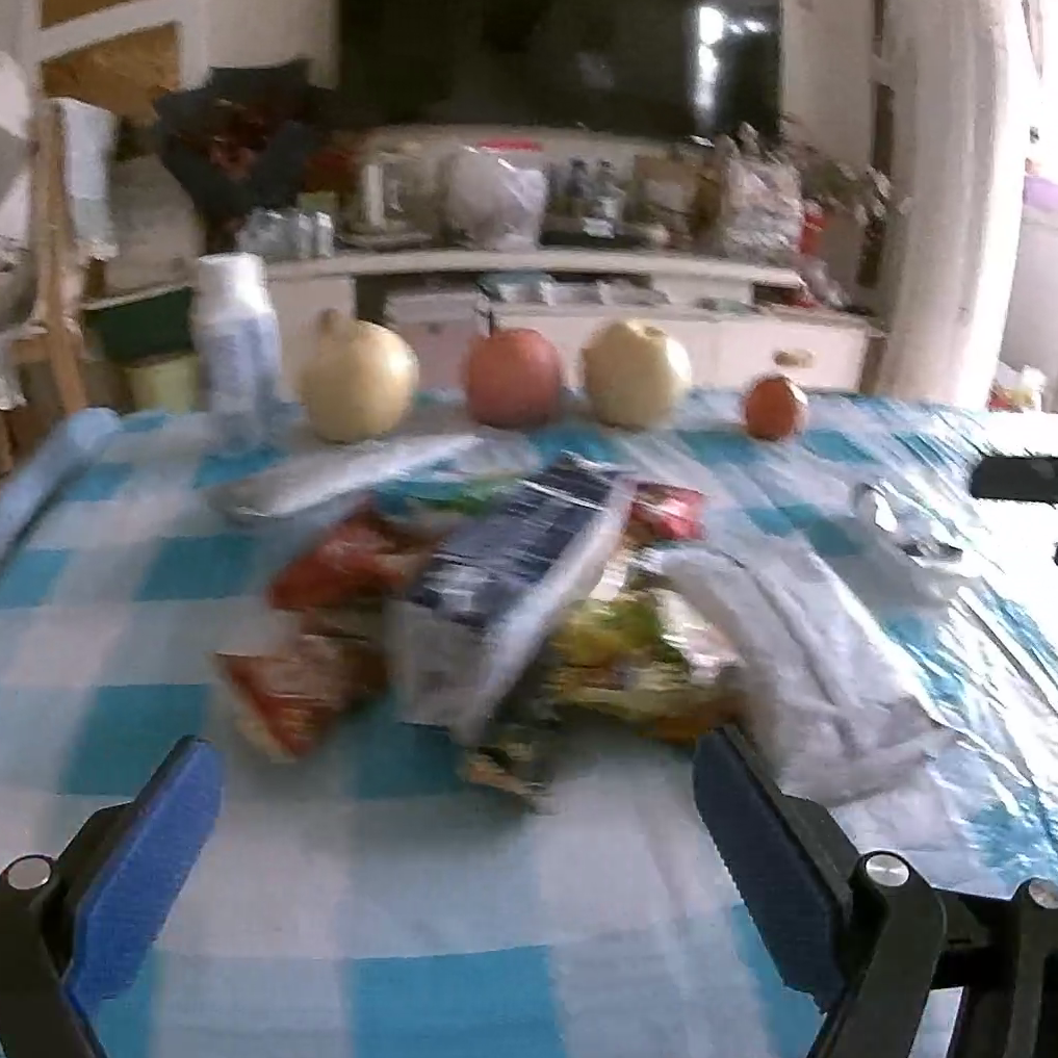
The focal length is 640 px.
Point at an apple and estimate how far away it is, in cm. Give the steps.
Pixel: (513, 376)
Opposite edges: (515, 327), (515, 430)
Span in pixels = 430 - 327 = 103 px
Real span: about 7.2 cm
Depth = focal length * real span / span in pixels = 640 * 7.2 / 103 = 44.7 cm
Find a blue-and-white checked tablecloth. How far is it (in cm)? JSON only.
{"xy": [445, 1052], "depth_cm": 12.9}
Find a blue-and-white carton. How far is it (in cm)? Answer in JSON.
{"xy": [518, 563], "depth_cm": 19.9}
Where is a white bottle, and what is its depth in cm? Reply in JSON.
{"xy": [237, 344], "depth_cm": 37.1}
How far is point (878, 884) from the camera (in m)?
0.060
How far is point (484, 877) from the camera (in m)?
0.175
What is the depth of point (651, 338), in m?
0.416
